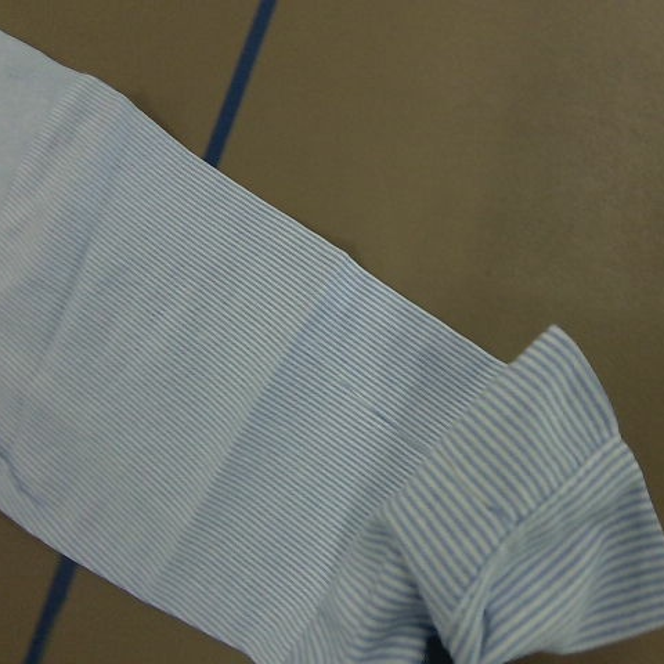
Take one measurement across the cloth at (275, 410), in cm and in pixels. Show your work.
Physical size ≈ 18.0 cm
Opposite edges: (167, 610), (355, 263)
Size in the image = √((355 − 167)² + (610 − 263)²) = 395 px
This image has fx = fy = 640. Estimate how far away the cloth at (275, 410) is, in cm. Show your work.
Distance from the camera = focal length × physical size ÷ size in the image = 640 × 18.0 ÷ 395 = 29.2 cm
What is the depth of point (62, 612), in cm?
29.6
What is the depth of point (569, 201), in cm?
30.2
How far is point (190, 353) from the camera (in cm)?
31.3
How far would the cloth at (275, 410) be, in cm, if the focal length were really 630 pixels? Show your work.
Distance from the camera = focal length × physical size ÷ size in the image = 630 × 18.0 ÷ 395 = 28.7 cm
